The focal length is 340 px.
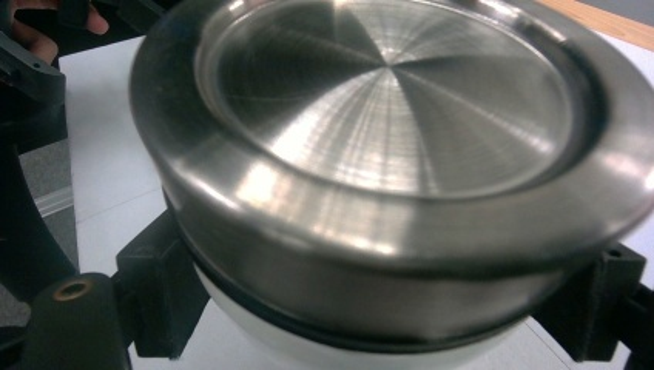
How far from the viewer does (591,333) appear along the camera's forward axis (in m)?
0.068

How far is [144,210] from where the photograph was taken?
23.0 centimetres

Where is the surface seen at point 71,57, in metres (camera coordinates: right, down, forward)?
(-0.280, -0.140, 0.365)

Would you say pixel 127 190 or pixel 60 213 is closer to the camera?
pixel 127 190

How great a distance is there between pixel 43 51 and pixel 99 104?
0.340ft

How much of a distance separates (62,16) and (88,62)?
15.6 cm

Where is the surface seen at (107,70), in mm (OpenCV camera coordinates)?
(-229, -120, 347)

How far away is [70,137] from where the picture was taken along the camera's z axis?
283mm

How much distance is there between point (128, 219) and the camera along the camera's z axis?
225mm

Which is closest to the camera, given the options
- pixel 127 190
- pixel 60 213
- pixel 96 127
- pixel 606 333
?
pixel 606 333

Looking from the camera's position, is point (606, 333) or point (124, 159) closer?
point (606, 333)

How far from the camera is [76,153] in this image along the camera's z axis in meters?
0.270

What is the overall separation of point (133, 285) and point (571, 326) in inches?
3.55

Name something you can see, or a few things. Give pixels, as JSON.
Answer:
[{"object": "steel-lidded jar", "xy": [386, 171]}]

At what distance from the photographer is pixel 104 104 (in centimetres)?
31.1

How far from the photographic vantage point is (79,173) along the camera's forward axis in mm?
255

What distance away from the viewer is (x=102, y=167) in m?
0.258

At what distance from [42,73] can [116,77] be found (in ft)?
0.633
